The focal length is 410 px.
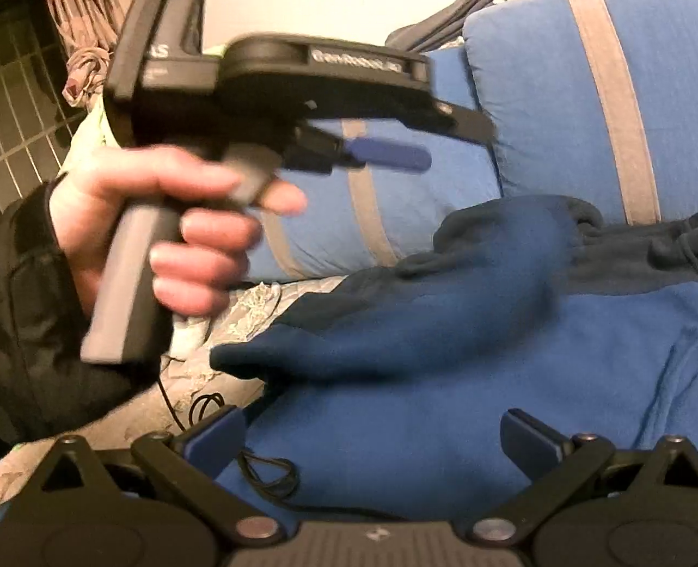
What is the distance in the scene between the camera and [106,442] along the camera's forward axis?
1.868ft

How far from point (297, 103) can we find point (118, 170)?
7.9cm

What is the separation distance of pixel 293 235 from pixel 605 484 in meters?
0.680

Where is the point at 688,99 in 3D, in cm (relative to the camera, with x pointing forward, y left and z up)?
(28.5, -35.4, 21.0)

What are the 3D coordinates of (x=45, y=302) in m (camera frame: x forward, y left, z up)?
(0.151, 0.143, -0.005)

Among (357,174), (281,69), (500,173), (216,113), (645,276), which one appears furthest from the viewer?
(357,174)

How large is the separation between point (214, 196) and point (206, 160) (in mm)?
23

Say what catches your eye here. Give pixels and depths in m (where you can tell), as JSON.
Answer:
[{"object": "fleece sleeve", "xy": [377, 338]}, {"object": "cushion", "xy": [649, 98], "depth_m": 0.318}]

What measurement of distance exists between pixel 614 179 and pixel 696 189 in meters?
0.102

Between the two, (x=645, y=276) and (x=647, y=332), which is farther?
(x=645, y=276)

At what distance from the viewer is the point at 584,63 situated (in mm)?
361

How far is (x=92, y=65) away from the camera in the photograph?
46.58 inches

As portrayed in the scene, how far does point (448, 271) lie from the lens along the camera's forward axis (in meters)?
0.494

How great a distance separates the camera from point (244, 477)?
30.8 centimetres

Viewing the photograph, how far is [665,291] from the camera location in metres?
0.288

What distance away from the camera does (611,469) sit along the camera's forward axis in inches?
2.68

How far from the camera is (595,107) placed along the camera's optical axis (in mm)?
368

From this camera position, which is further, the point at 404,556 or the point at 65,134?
the point at 65,134
